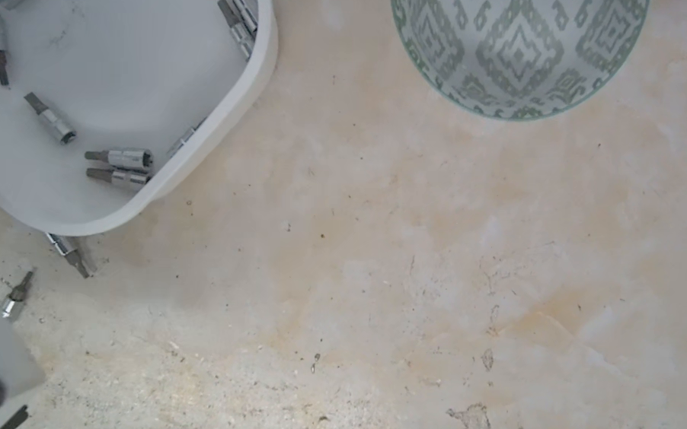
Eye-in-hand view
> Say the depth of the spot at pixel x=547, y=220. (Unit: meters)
~0.289 meters
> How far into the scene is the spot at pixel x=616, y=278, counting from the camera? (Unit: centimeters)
~28.7 centimeters
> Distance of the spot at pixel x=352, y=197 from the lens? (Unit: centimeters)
~30.1 centimeters
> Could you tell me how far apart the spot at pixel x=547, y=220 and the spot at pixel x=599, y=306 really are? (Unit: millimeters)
~58 millimeters
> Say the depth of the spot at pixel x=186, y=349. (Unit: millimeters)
~323 millimeters
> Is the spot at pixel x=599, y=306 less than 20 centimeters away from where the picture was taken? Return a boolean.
false
